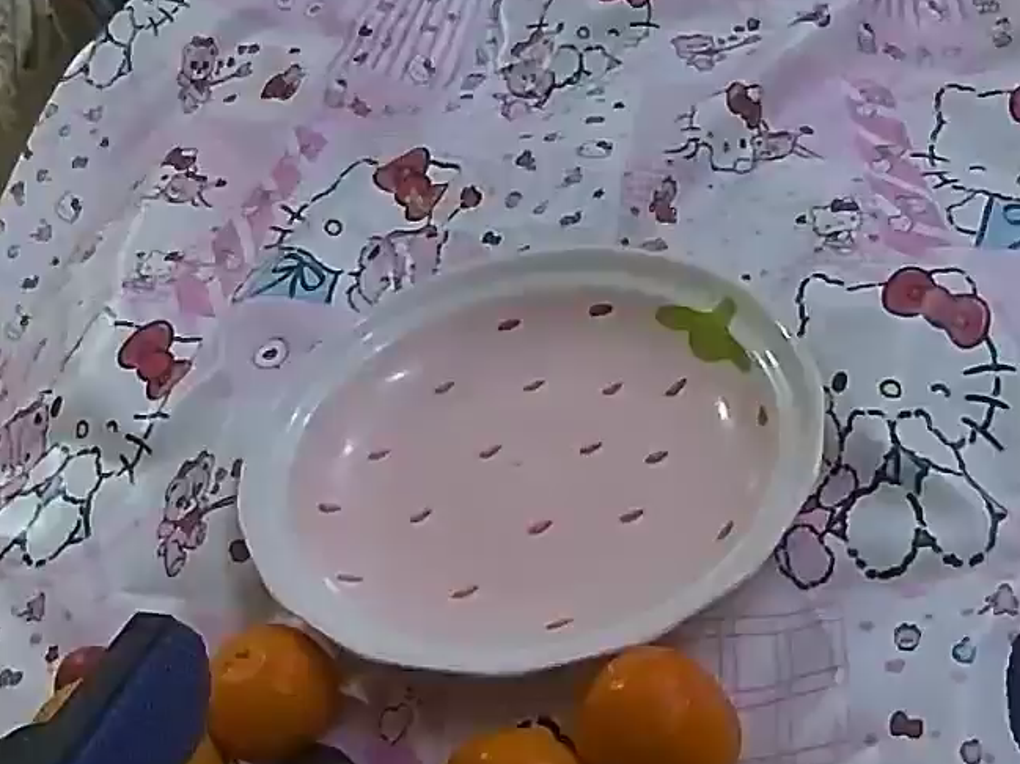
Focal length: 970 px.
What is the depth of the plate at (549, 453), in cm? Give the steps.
Physical span ≈ 19.5 cm
Edge pixels: (246, 537), (819, 386)
Apparent span = √((819 − 246)² + (537 − 386)²) = 593 px
Depth = focal length × physical span / apparent span = 970 × 19.5 / 593 = 31.9 cm
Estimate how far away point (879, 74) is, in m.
0.494
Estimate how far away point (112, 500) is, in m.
0.342
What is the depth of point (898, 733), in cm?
22.7
